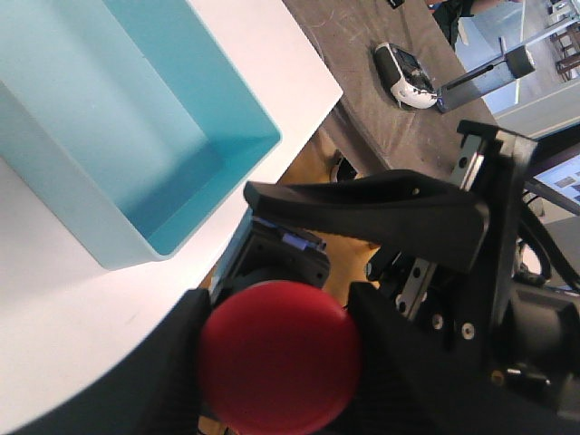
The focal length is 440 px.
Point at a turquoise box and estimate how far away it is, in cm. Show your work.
Location: (133, 127)
Edges: (27, 183), (201, 23)
Size in the image = √((201 − 27)² + (183 − 23)²) = 236 px
Physical size ≈ 25.5 cm
Distance from the camera = focal length × physical size ÷ size in the image = 440 × 25.5 ÷ 236 = 47.5 cm
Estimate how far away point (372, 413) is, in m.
0.09
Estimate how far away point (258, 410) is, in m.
0.09
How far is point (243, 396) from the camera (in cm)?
9.3
